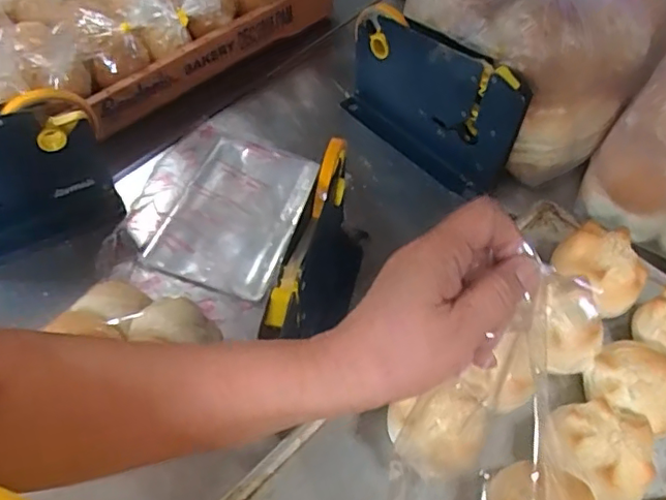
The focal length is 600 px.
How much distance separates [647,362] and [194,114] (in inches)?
21.39

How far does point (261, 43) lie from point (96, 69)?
215 millimetres

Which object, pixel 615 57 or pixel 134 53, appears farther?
pixel 134 53

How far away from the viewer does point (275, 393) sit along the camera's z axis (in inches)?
11.06

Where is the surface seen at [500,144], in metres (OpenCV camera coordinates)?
(0.173, -0.110, 0.620)

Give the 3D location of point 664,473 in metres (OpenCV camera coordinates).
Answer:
(0.261, 0.176, 0.471)

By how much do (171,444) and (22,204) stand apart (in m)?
0.402

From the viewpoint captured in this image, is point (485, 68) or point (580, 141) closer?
point (485, 68)

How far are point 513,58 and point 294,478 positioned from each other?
43.0 cm

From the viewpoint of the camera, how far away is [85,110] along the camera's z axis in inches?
21.98

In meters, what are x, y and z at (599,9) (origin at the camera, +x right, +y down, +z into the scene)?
(0.264, -0.239, 0.594)

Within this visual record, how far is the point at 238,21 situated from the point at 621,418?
1.930 ft

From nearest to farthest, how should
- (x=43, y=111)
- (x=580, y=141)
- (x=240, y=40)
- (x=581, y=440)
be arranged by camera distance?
(x=581, y=440)
(x=43, y=111)
(x=580, y=141)
(x=240, y=40)

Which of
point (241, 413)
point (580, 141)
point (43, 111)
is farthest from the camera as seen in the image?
point (580, 141)

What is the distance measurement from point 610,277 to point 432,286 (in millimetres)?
315

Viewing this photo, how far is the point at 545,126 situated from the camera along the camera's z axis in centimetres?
61.9

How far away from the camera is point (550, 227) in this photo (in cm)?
60.2

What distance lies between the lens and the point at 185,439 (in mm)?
295

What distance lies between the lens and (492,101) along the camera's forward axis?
0.593m

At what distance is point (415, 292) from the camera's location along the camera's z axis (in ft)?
0.901

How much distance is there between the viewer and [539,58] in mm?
568

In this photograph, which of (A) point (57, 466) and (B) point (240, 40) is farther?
(B) point (240, 40)

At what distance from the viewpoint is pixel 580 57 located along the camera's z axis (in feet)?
1.876
